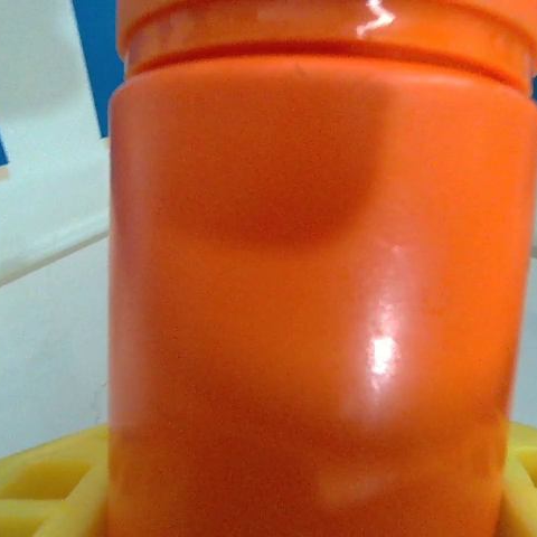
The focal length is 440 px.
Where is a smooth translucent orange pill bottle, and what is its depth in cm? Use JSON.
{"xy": [324, 159], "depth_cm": 4.4}
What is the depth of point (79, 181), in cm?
58.2
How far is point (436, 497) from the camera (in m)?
0.052
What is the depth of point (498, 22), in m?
0.048
